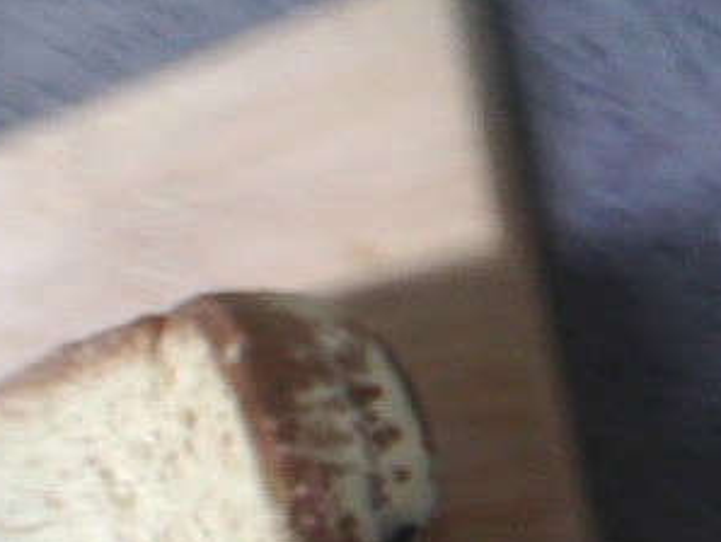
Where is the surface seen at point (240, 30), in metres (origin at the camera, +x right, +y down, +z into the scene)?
(-0.023, -0.046, 0.233)

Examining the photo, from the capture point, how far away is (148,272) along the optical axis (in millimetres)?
214

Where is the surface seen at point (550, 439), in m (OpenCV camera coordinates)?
(0.028, 0.025, 0.176)

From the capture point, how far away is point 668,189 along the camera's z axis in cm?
19.0

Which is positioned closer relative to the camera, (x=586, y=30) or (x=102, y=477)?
(x=102, y=477)

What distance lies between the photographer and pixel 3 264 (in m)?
0.230

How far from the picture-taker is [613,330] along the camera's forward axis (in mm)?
190

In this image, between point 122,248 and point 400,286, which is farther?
point 122,248

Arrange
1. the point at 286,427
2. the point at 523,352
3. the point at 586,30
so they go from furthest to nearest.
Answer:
the point at 586,30, the point at 523,352, the point at 286,427

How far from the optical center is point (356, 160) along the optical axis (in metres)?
0.197

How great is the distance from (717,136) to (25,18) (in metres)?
0.151

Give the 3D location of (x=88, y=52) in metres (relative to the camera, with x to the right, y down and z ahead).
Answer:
(-0.057, -0.045, 0.250)

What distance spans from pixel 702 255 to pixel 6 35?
0.159 m

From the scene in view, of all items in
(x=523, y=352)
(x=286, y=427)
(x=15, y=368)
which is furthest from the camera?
(x=15, y=368)

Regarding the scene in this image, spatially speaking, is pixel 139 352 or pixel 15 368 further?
pixel 15 368

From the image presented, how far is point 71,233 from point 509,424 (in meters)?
0.094

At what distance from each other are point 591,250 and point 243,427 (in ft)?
0.329

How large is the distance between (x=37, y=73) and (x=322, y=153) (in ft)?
0.286

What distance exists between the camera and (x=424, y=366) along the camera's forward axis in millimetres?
186

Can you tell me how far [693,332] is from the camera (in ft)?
0.605

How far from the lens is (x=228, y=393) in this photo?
11.0 centimetres

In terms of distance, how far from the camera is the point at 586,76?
0.655ft
